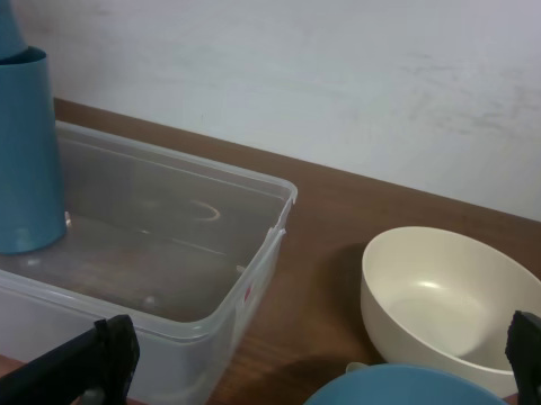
How far is the container near x=162, y=258 from the end effector fingertips (cm)? Answer: 31
How much does the wrist need to advance for the fingertips to be even with the blue cup near x=9, y=183 (cm)? Answer: 20
My fingers vs the blue cup near x=9, y=183: how far apart, left to right (cm)? Positive means right. Answer: -25
